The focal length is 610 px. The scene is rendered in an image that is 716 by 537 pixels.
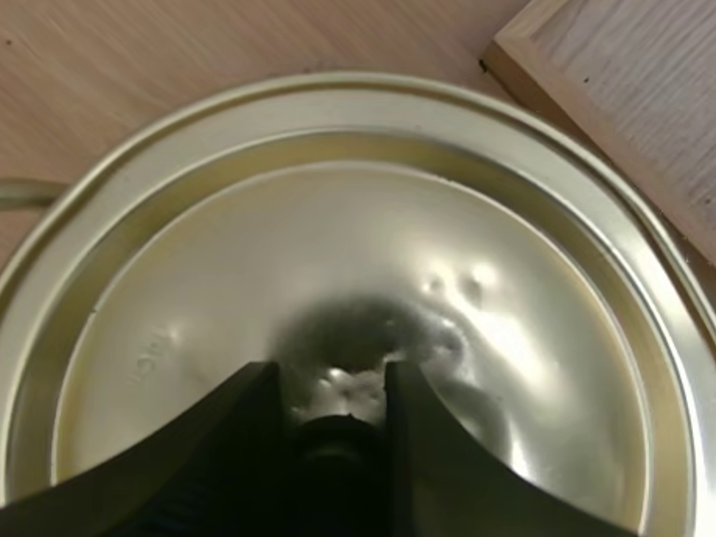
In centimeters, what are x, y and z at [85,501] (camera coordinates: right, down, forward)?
(-3.3, 2.9, 7.8)

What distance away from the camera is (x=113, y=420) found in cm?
14.8

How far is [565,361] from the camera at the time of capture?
0.139 meters

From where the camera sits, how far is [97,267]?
0.141 m

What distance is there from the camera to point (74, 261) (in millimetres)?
139

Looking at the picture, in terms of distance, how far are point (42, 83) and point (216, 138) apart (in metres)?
0.115

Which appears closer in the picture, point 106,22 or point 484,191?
point 484,191

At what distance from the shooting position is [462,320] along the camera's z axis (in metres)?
0.141

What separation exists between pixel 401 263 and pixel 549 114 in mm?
89

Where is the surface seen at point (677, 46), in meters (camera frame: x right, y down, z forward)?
(0.108, -0.075, 0.193)

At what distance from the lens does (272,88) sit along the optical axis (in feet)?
0.442

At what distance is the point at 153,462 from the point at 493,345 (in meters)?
0.080

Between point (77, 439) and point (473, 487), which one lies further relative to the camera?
point (77, 439)

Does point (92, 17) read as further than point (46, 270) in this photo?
Yes

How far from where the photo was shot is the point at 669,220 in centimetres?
18.2

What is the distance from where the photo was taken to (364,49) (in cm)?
20.7

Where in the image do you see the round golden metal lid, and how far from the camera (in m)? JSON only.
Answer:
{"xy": [356, 238], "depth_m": 0.141}

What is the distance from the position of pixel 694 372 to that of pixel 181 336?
11.8 cm
